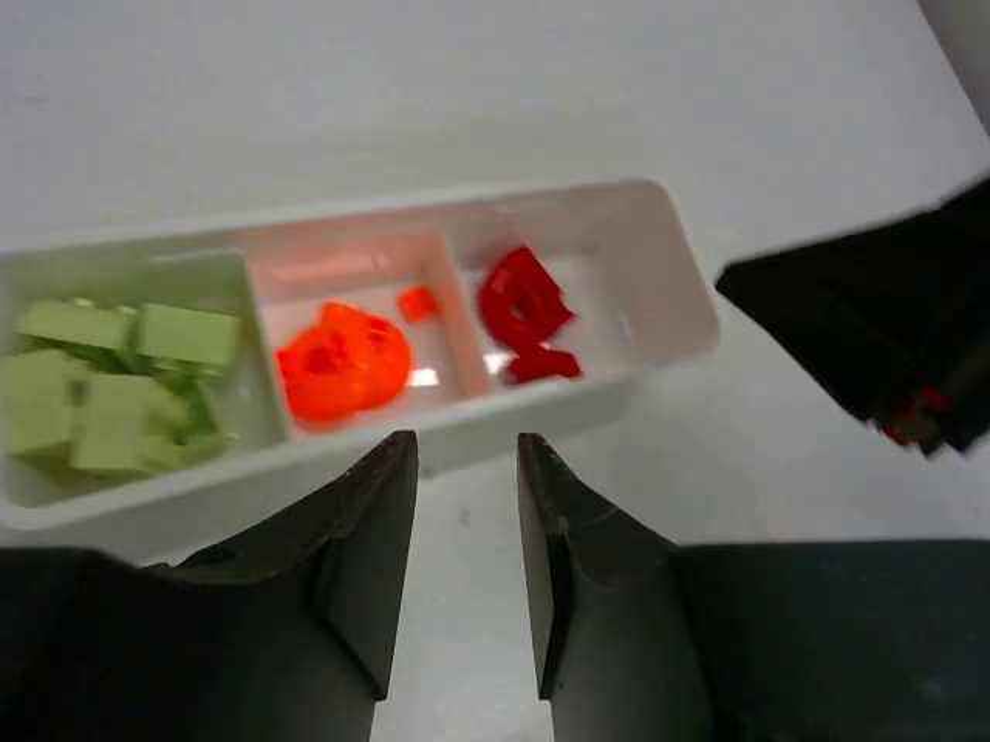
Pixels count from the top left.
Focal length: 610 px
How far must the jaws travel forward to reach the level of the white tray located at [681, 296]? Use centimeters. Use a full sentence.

Along the gripper's pointing direction, the white tray located at [681, 296] lies ahead of the fingertips by 14.5 cm.

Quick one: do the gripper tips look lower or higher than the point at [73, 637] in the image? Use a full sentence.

The gripper tips are higher in the image.

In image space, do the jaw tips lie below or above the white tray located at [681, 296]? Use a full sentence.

In the frame, the jaw tips are below the white tray located at [681, 296].

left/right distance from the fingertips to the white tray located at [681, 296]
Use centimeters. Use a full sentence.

For the fingers to line up with the white tray located at [681, 296], the hand should shift 9.9 cm right.

